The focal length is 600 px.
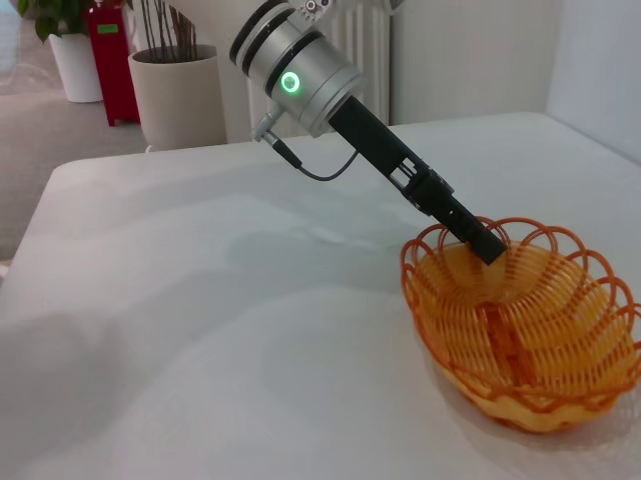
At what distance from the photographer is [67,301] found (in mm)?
446

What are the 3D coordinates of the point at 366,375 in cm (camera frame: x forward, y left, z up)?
(35.9, -2.3, -7.9)

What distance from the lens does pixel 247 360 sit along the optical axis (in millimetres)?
376

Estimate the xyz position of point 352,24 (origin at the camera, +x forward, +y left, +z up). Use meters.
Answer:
(1.456, -0.060, 0.519)

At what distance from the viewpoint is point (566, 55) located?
72.9cm

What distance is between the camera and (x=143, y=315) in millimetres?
424

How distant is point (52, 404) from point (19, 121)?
3090 millimetres

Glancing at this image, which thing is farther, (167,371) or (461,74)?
(461,74)

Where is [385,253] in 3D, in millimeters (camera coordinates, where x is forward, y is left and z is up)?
(484, -46, -10)

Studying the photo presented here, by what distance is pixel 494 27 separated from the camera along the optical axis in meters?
0.93

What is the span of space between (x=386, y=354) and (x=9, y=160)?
2596mm

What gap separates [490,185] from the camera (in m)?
0.59

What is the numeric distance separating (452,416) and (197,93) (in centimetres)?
207.8

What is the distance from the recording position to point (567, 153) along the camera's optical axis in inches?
25.71

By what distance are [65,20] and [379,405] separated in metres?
3.24

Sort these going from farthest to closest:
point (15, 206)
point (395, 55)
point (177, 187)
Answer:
point (15, 206)
point (395, 55)
point (177, 187)

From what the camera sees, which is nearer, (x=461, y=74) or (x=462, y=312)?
(x=462, y=312)

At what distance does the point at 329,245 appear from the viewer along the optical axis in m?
0.50

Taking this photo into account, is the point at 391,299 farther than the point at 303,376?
Yes

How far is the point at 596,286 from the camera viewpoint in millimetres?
361

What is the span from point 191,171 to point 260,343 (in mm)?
323

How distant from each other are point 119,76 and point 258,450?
2.97 meters

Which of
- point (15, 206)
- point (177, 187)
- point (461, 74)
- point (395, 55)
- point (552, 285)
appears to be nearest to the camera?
point (552, 285)
